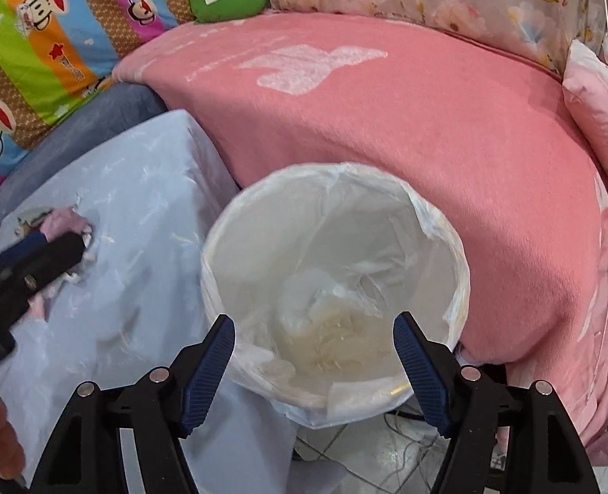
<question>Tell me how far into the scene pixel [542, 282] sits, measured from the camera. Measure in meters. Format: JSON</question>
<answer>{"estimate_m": 0.209}</answer>
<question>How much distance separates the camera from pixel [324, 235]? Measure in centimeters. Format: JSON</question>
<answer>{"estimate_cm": 38.3}</answer>
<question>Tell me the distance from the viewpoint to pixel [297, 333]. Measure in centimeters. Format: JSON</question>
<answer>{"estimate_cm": 38.0}</answer>
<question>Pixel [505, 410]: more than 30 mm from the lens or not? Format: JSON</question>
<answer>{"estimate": true}</answer>
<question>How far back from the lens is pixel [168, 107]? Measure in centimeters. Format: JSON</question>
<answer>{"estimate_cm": 64.4}</answer>
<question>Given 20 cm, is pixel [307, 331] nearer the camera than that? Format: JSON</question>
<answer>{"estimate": false}</answer>
